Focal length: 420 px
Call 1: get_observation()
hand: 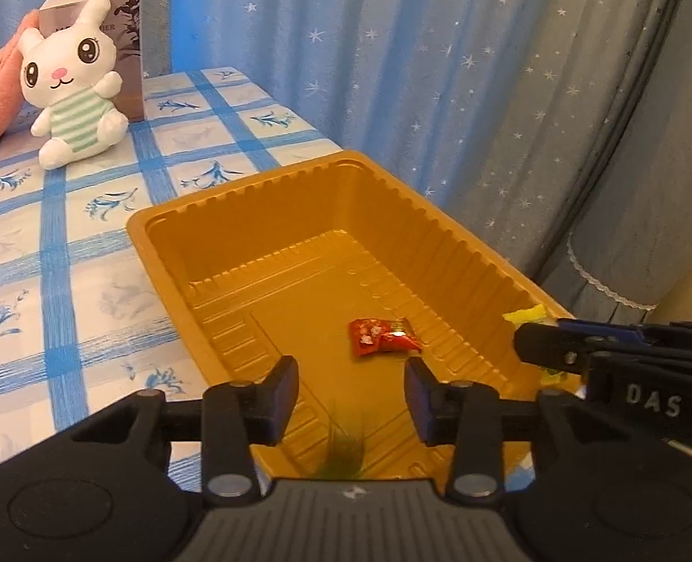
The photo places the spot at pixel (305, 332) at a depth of 30.1 centimeters.
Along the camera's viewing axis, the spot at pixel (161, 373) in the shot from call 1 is 25.7 centimeters out.
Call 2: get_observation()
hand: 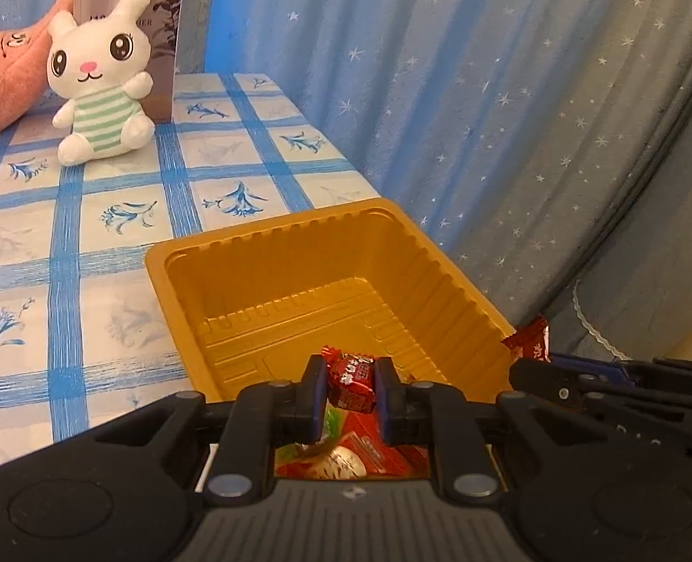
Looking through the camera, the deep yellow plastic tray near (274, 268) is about 32.0 centimeters away.
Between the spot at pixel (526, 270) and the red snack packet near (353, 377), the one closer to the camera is the red snack packet near (353, 377).
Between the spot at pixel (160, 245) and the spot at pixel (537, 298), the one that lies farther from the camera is the spot at pixel (537, 298).
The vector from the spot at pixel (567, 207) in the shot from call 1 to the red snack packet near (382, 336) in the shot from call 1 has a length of 109.3 centimeters.
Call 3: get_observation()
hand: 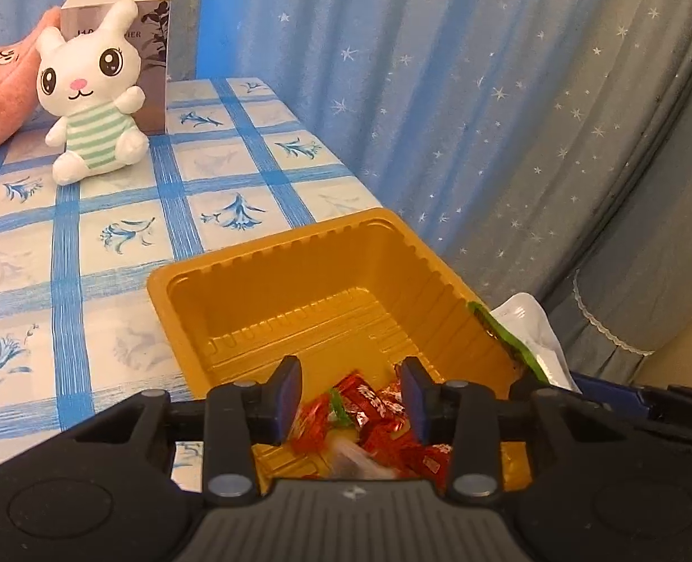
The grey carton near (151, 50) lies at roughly 39.0 centimeters from the camera.
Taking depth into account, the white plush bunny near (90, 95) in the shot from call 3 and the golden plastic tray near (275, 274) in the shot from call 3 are 27.2 centimeters apart.
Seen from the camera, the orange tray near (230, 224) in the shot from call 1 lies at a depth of 31.0 centimeters.
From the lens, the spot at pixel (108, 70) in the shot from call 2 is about 33.6 centimeters away.
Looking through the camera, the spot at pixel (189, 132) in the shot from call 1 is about 47.3 centimeters away.
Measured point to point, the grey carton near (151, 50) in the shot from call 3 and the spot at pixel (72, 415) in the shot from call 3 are 39.0 centimeters apart.
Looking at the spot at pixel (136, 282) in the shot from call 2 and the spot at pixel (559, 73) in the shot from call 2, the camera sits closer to the spot at pixel (136, 282) in the shot from call 2.
